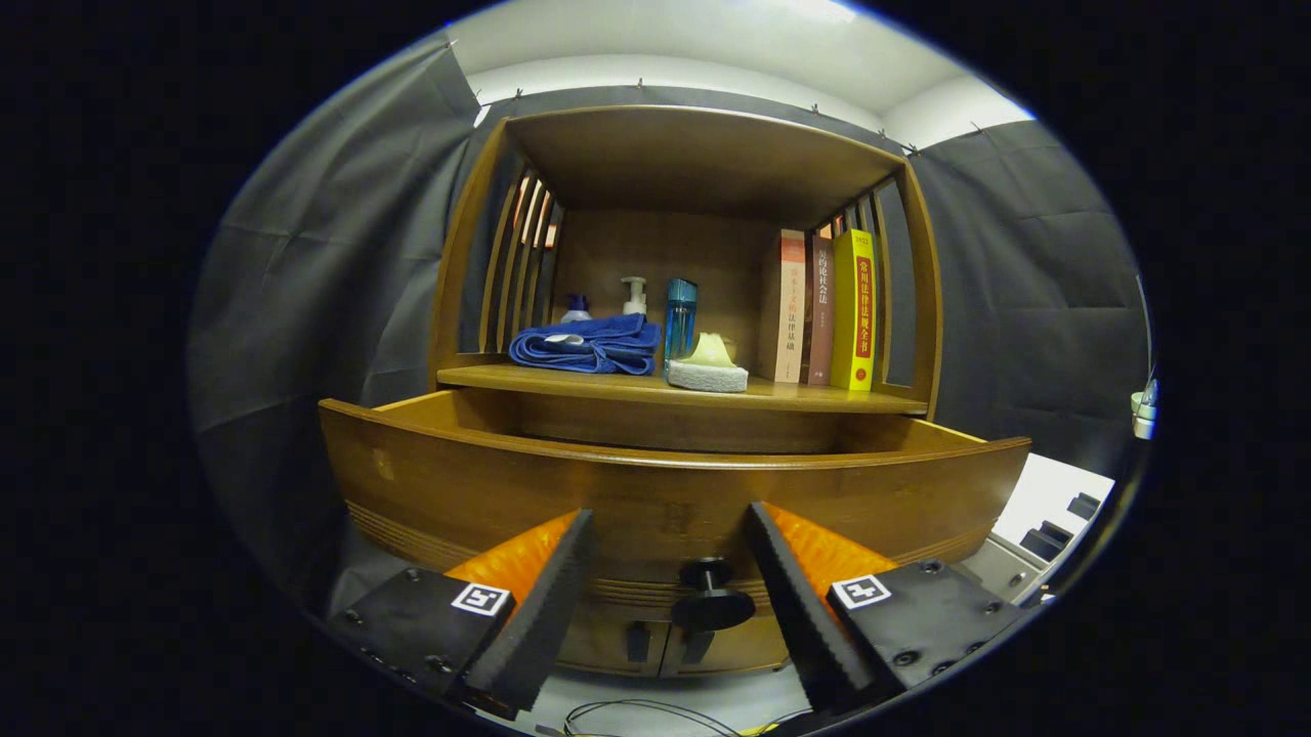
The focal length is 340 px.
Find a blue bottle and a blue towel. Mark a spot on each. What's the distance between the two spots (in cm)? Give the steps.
Blue bottle: at (680, 298), depth ≈ 58.3 cm
Blue towel: at (621, 339), depth ≈ 42.4 cm
Gap in the image plane ≈ 13.7 cm
Depth gap = 58.3 − 42.4 = 15.9 cm
Total distance = √(gap in the image plane² + depth gap²) = √(13.7² + 15.9²) = 21.0 cm
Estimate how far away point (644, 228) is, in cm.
63.8
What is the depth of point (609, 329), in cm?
44.3
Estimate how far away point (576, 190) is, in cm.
53.5
